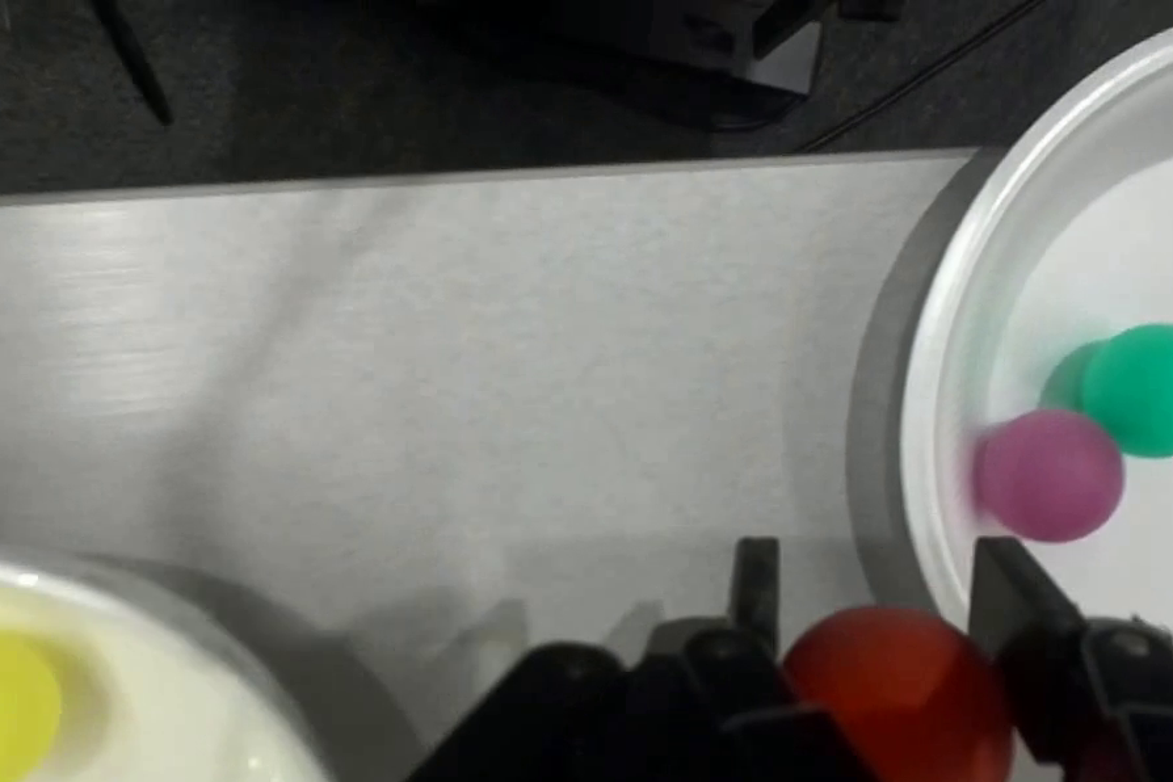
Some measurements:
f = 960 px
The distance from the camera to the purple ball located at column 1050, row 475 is 269mm.
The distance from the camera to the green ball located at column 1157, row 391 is 275mm.
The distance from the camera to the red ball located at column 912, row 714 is 149mm.
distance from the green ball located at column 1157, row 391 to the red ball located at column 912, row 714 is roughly 171mm
